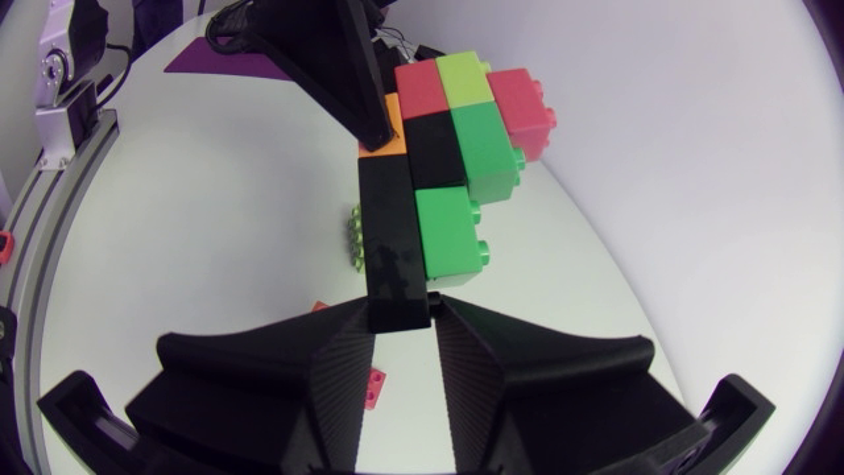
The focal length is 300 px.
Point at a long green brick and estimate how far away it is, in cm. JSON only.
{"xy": [455, 252], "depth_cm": 11.5}
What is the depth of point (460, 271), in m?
0.112
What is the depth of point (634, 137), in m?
0.502
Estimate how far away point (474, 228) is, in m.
0.118
